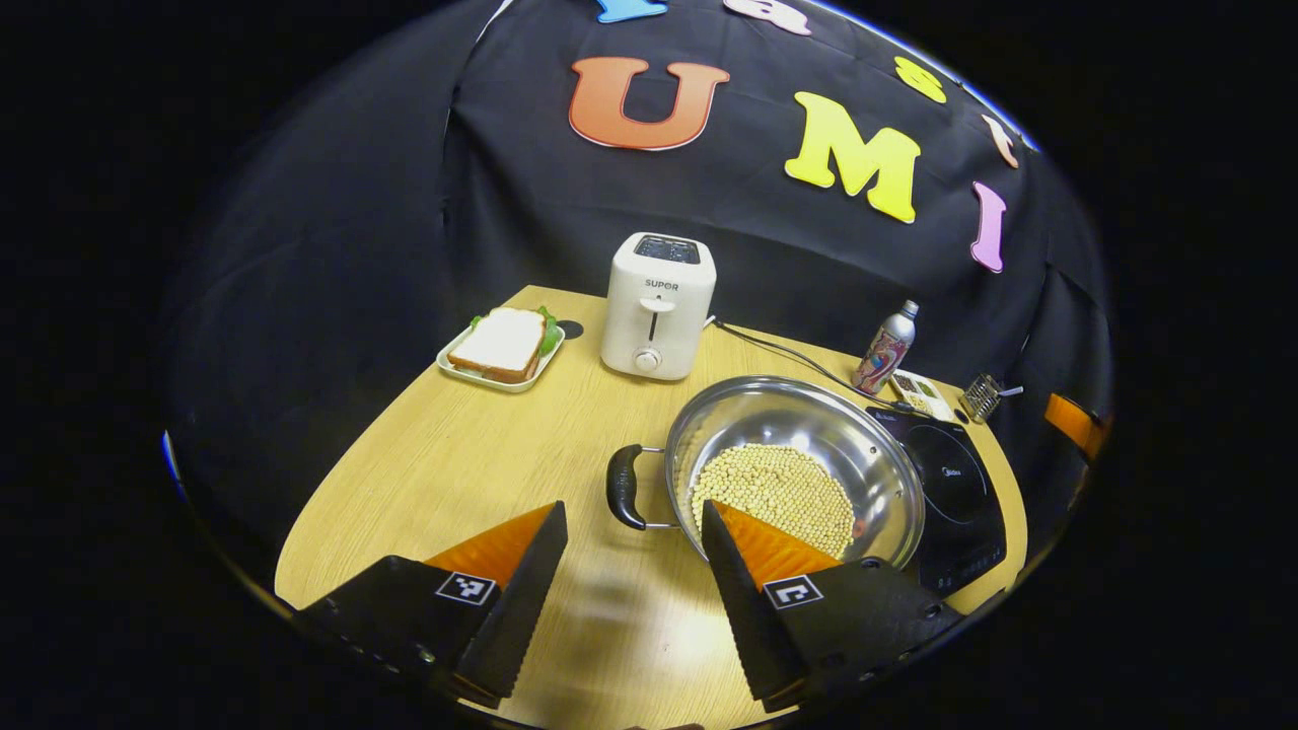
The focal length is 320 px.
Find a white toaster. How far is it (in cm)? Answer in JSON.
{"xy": [664, 272], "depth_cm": 32.3}
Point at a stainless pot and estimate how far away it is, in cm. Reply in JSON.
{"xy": [759, 409], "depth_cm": 32.1}
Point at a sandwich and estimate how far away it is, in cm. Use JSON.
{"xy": [511, 338], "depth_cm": 37.0}
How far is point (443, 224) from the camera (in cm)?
49.8
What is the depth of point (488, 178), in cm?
48.4
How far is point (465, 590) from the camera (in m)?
0.060
